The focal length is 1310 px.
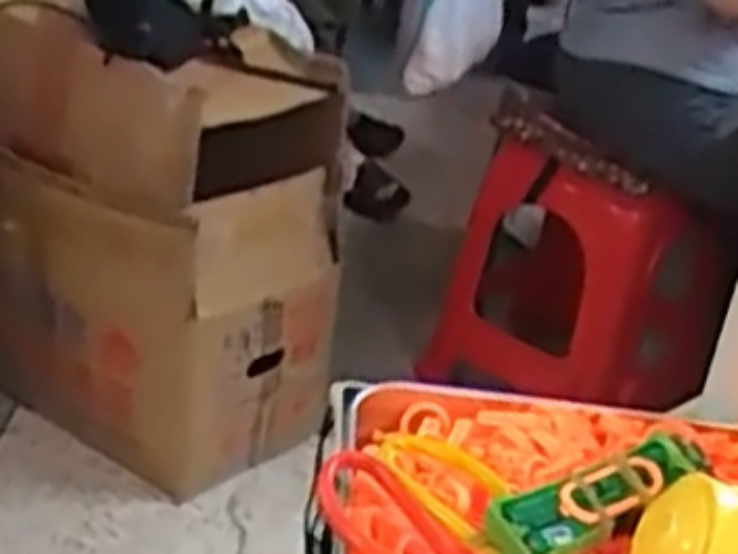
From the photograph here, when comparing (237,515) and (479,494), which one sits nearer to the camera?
(479,494)

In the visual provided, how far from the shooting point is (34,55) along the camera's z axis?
173.3 centimetres

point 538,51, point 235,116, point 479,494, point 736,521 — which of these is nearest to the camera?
point 736,521

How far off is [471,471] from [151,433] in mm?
1218

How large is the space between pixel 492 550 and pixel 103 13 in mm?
1378

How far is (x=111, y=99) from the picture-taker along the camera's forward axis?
5.398ft

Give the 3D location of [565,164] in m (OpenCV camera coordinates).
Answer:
(0.292, -0.168, 1.948)

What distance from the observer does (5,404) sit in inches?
76.21

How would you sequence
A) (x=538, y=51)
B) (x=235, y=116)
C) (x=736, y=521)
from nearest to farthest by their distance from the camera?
(x=736, y=521)
(x=235, y=116)
(x=538, y=51)

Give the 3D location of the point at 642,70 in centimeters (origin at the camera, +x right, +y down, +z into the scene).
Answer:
(41.9, -31.7, 200.1)

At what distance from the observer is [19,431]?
73.87 inches

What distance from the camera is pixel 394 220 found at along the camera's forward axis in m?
2.497

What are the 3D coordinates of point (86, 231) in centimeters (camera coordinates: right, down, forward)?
(-36.9, -6.0, 170.7)

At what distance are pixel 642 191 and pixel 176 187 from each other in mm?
676

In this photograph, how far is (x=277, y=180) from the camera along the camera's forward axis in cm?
171.4

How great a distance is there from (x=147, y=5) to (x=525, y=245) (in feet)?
3.636

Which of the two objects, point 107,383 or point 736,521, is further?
point 107,383

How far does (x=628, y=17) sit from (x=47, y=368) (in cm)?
105.3

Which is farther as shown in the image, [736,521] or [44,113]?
[44,113]

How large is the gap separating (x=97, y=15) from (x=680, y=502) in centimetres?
142.0

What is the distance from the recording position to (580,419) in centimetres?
63.0

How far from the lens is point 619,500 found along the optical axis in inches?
21.34

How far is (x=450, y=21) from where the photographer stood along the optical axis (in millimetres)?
2731
